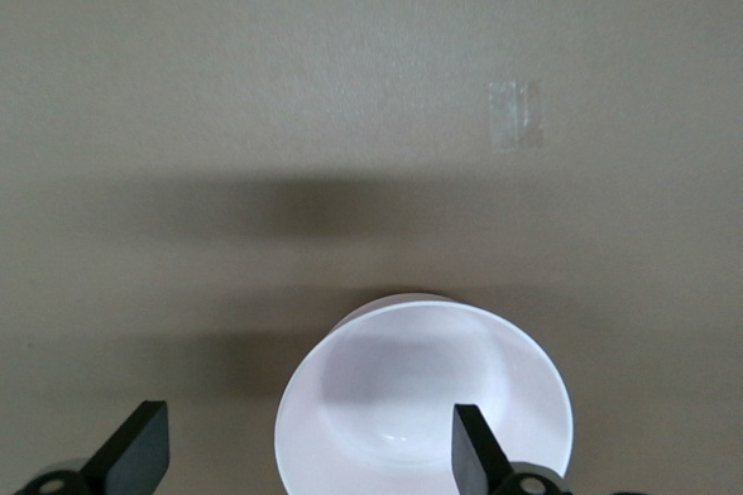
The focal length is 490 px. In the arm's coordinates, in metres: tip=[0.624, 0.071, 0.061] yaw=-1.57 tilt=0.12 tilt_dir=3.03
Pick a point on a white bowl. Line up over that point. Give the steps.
White bowl: at (362, 432)
Where the gripper would land: (322, 332)
Gap right in the picture ≈ 0.018 m
Gap up in the picture ≈ -0.048 m
Picture right, in the arm's axes = (cos(yaw), sin(yaw)) = (cos(-1.57), sin(-1.57)) = (0.001, -1.000)
Picture up, in the arm's axes = (-sin(yaw), cos(yaw)) = (1.000, 0.001)
Move = gap right × picture right + gap up × picture up = 0.018 × (0.001, -1.000) + (-0.048) × (1.000, 0.001) = (-0.048, -0.018) m
Target = tip + move = (0.624, 0.071) + (-0.048, -0.018) = (0.576, 0.053) m
Length of the move = √((-0.048)² + (-0.018)²) = 0.051 m
Lined up already (within 0.02 m)? 0.051 ≥ 0.02, so no
